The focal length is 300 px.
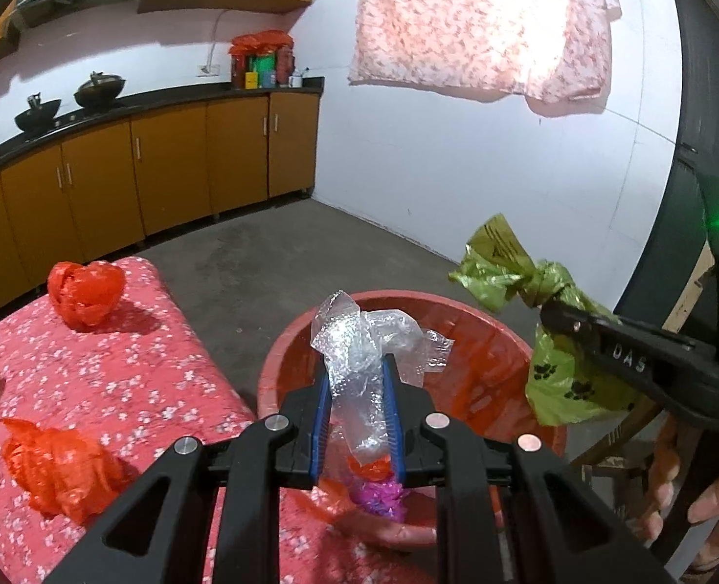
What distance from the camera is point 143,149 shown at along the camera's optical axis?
1.064 m

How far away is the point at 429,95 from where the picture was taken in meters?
1.176

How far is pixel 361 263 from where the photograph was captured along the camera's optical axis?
140.4cm

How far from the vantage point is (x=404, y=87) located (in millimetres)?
1240

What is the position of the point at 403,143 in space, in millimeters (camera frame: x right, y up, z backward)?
(224, 757, -1400)

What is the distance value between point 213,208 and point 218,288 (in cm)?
65.9

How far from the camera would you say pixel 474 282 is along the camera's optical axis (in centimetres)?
18.7

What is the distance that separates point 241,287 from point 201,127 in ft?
2.955

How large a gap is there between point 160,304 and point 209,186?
1.436m

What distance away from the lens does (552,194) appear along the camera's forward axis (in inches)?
39.01

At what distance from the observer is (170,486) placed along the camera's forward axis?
4.6 centimetres

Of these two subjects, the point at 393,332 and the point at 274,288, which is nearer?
the point at 393,332

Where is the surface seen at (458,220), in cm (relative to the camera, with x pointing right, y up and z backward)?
(47.3, 34.2, -136.8)

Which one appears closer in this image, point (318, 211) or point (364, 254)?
point (364, 254)

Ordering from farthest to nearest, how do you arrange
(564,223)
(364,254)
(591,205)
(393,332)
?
1. (364,254)
2. (564,223)
3. (591,205)
4. (393,332)

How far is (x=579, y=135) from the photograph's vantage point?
0.804m

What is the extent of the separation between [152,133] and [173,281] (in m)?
0.750

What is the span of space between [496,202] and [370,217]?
79.2 centimetres

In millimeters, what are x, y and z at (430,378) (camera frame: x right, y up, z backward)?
(97, -119, -395)

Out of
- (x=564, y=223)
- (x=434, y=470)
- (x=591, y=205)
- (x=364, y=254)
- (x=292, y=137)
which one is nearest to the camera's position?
(x=434, y=470)

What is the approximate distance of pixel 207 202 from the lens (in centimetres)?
149.2

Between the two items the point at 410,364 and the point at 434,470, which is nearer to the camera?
the point at 434,470

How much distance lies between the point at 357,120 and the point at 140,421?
68.43 inches
